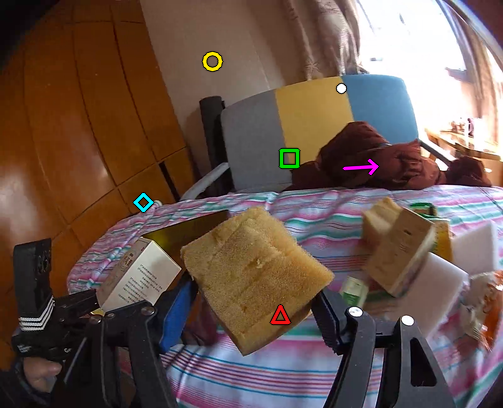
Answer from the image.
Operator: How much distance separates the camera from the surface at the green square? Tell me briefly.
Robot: Maybe 97.2 cm.
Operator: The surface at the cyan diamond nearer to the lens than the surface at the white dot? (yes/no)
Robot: No
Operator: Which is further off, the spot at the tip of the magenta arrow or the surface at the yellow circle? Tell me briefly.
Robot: My answer is the surface at the yellow circle.
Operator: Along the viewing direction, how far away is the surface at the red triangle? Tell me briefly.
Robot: Approximately 8.3 cm.
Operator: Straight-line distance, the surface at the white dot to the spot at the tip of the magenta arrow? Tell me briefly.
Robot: Just about 68.4 cm.
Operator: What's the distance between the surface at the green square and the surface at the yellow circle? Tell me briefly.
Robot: Best guess: 95.4 cm.
